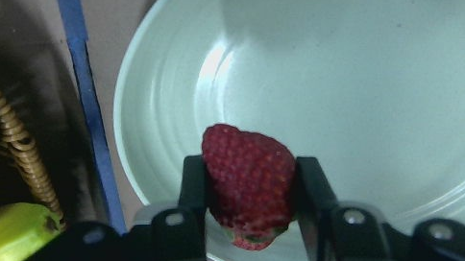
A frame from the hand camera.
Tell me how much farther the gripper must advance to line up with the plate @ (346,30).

2.9cm

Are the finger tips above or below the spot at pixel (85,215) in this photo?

above

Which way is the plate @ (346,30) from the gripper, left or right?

right

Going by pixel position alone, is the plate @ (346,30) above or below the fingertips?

above

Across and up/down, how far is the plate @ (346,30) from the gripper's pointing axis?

right 3.7cm; up 5.0cm

